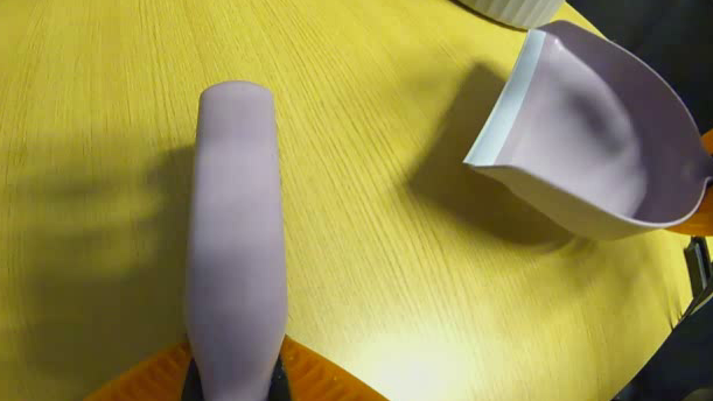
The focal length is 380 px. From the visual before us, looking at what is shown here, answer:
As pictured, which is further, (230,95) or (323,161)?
(323,161)

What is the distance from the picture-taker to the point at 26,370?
0.432 ft

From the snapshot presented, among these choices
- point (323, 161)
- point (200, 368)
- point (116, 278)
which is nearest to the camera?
point (200, 368)

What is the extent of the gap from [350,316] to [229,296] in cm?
10.7

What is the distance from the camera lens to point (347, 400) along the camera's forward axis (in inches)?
4.12

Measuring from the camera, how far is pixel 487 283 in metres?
0.240

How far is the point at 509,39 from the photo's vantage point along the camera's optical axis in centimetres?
37.7

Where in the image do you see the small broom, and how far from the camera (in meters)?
[235,236], 0.122 meters

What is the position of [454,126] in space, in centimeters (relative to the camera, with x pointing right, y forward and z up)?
(8.1, 28.6, 6.3)

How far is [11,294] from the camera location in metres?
0.145

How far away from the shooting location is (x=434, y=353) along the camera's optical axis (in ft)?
0.697

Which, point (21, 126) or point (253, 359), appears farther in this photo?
point (21, 126)

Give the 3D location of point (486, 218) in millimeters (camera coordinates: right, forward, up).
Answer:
(95, 258, -16)

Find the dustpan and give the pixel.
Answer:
(594, 136)

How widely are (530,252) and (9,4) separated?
58.7 cm

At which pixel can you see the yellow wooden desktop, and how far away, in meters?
(46,131), 0.190 meters

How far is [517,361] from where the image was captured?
226mm

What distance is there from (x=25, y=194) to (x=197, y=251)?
0.165 metres

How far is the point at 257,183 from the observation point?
0.436ft

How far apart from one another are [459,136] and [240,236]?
0.695 feet
